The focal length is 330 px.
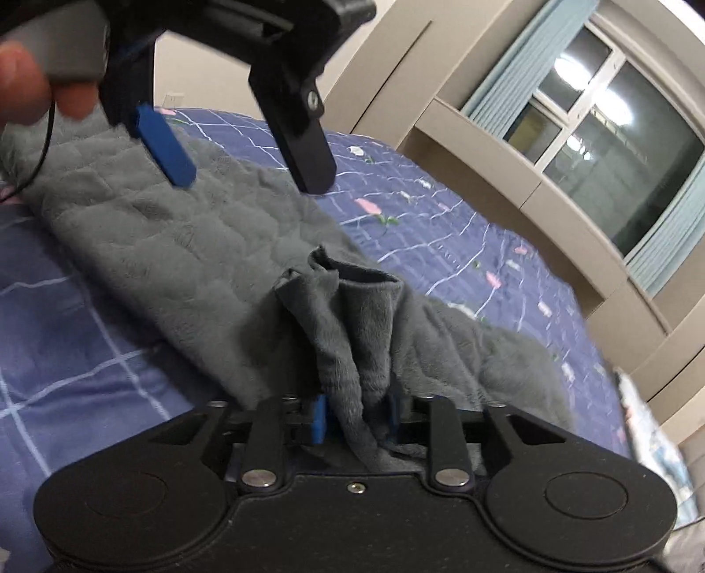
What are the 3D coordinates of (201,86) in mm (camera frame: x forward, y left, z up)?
(1015, 635, 885)

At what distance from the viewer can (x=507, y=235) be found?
1.062m

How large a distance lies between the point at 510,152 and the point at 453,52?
2.051ft

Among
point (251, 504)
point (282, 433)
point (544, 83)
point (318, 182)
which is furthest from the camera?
point (544, 83)

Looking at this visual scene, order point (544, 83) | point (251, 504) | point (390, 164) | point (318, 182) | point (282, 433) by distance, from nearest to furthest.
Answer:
point (251, 504) < point (282, 433) < point (318, 182) < point (390, 164) < point (544, 83)

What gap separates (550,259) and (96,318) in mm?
1920

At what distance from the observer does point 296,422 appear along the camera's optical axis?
0.287 ft

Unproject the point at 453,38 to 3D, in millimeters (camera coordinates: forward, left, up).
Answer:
(1263, -508, 1397)

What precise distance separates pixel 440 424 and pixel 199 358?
4.92 inches

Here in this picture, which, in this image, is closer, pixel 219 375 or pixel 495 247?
pixel 219 375

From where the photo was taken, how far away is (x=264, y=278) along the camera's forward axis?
0.210 meters

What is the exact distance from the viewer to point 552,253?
1580mm

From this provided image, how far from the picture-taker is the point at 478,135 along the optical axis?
1427mm

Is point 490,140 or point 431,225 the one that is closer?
point 431,225

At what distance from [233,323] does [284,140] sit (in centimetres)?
11.0

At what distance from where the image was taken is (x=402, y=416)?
9.4 centimetres

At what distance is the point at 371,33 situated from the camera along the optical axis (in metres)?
1.419

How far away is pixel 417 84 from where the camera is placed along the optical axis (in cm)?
144.8

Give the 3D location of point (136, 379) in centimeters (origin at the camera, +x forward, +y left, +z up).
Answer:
(13.8, 11.3, -3.9)

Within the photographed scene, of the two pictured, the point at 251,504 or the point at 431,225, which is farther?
the point at 431,225

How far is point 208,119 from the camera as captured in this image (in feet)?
1.382

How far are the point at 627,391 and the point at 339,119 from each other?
192.4 cm

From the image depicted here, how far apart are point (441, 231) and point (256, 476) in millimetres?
647
